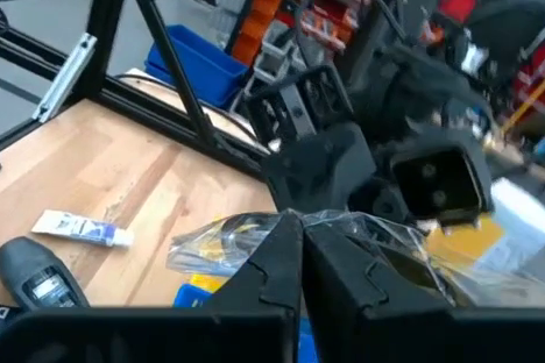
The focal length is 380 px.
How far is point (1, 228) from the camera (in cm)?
38.3
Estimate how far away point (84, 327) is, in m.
0.04
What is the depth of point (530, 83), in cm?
430.6
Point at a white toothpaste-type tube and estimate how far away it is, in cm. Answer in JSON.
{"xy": [63, 225], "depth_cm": 40.6}
